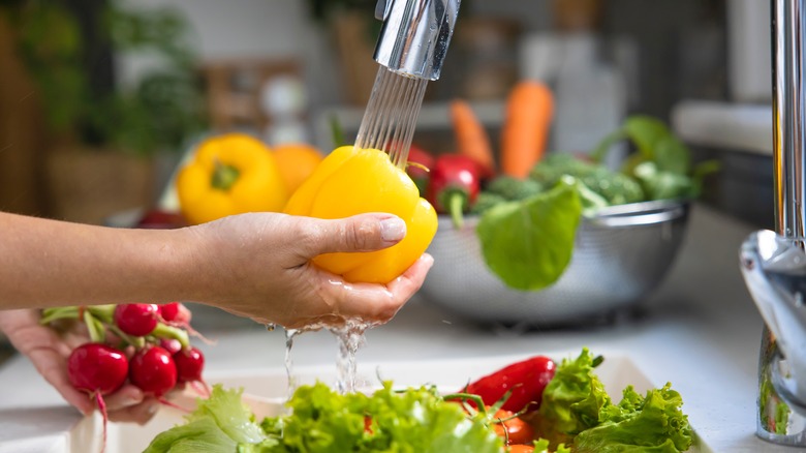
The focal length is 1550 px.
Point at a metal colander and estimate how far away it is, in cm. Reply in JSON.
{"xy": [586, 279], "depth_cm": 131.2}
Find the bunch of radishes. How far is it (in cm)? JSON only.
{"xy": [131, 350], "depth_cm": 112.8}
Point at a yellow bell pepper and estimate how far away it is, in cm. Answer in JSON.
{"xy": [363, 195], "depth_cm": 101.7}
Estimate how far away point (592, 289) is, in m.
1.319
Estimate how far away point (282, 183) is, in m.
1.495
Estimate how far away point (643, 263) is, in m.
1.332
